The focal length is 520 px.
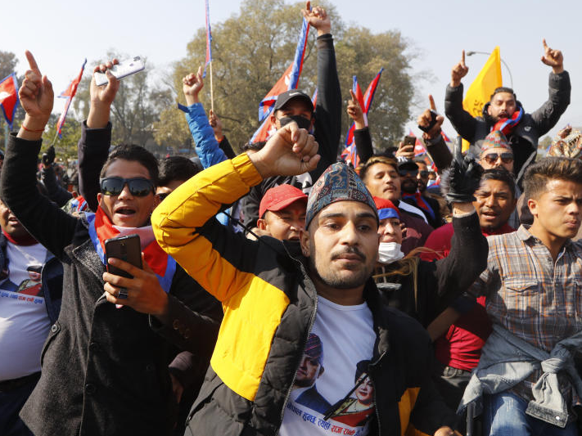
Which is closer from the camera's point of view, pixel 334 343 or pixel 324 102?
pixel 334 343

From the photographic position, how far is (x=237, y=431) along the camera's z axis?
1.85 metres

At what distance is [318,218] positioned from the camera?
2.12m

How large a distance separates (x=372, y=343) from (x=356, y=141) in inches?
136

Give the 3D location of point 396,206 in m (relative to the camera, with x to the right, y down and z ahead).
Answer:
(0.84, -0.09, 4.24)

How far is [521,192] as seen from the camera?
4484mm

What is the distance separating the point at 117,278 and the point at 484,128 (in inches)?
186

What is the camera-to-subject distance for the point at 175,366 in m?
2.52

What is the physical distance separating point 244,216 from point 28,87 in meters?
1.97

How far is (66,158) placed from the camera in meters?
31.8

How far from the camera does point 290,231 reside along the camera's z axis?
9.95 feet

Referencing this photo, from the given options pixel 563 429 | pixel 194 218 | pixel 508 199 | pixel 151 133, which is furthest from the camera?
pixel 151 133

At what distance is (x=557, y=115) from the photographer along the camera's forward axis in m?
5.44

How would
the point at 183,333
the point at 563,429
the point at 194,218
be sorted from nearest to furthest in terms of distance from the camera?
the point at 194,218
the point at 183,333
the point at 563,429

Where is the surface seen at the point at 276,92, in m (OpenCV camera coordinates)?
(-0.19, -1.58, 6.52)

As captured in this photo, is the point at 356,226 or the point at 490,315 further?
the point at 490,315

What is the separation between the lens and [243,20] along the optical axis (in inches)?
1403

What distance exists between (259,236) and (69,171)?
102ft

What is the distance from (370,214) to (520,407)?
1.52m

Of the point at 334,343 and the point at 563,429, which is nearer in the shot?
the point at 334,343

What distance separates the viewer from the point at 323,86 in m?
4.13

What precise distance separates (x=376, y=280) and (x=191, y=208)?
55.3 inches

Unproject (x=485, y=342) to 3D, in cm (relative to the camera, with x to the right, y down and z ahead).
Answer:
(113, 73, 313)
